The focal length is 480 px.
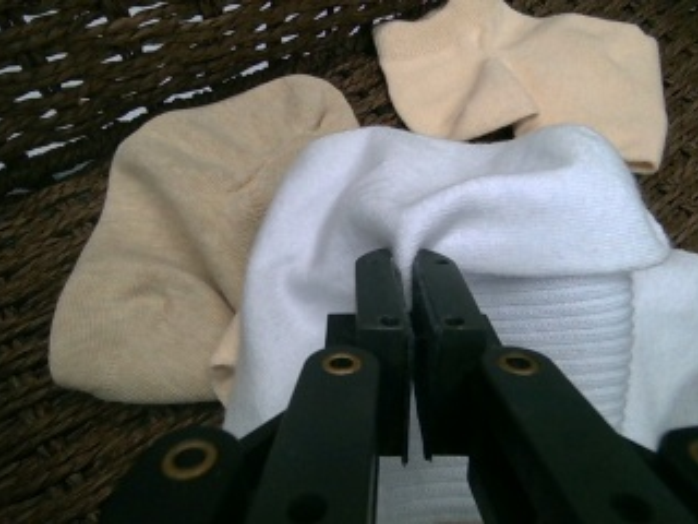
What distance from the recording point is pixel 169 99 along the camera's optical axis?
18.1 cm

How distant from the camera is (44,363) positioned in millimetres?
146

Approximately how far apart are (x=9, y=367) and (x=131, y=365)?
4.5cm

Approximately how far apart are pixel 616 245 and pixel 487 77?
0.117 meters

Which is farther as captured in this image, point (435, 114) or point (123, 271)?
point (435, 114)

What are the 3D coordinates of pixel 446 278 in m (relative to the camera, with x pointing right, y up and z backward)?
(0.018, -0.003, -0.090)

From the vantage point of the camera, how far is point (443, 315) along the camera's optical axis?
0.079 meters

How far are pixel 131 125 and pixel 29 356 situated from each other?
0.294ft

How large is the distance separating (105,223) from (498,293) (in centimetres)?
12.7

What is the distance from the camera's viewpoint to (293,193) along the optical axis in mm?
129

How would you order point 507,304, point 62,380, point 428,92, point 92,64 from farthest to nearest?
point 428,92
point 92,64
point 62,380
point 507,304

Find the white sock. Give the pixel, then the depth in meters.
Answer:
(498, 206), 0.102 meters

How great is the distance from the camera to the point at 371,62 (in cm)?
20.6

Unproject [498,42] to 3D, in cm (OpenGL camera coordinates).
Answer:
(6.5, 9.6, -20.6)

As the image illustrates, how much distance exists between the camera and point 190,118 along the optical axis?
17.2 cm

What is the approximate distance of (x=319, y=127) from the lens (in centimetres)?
17.8

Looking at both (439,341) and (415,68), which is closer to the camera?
(439,341)

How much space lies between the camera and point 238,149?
0.550 feet
